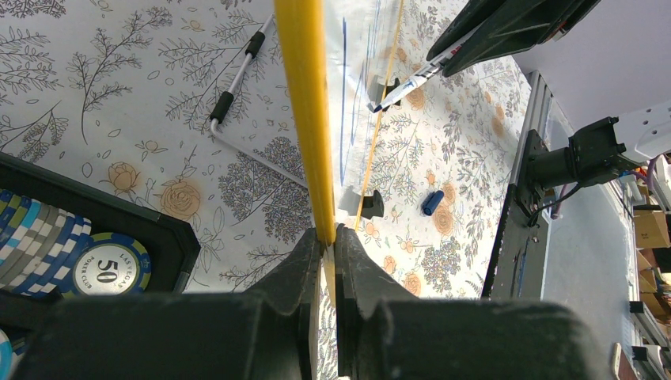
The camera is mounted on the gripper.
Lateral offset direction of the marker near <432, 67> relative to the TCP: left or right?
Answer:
right
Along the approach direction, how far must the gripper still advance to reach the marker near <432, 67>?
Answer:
about 14.1 cm
